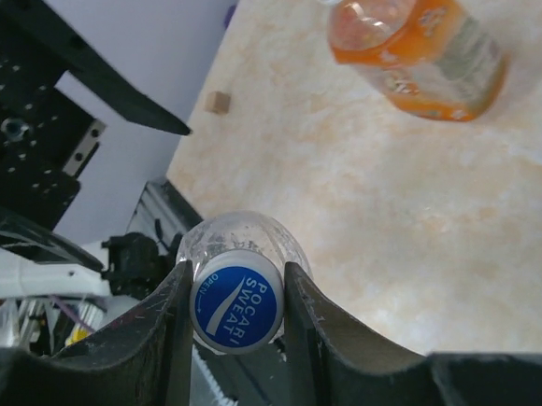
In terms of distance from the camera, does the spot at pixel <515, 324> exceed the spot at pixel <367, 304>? Nope.
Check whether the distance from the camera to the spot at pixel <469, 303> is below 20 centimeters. Nope.
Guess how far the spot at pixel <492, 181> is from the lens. 35.2 centimeters, roughly.
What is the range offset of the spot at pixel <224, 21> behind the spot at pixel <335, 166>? Roughly 33.2 centimeters farther from the camera.
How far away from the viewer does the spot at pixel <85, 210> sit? Approximately 82.3 centimeters.
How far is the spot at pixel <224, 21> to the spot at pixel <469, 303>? My estimate is 70.8 centimeters.
